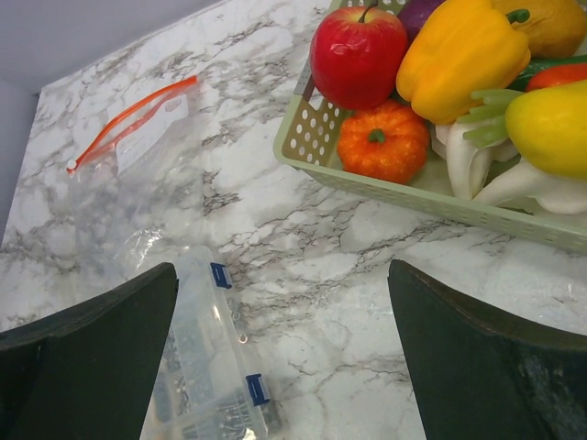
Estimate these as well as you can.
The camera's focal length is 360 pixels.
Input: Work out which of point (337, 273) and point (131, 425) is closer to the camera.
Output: point (131, 425)
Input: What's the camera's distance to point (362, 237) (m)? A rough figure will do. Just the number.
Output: 0.35
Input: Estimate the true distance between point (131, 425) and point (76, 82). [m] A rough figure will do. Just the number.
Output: 0.78
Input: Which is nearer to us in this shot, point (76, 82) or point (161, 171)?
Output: point (161, 171)
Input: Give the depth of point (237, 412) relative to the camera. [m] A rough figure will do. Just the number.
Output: 0.34
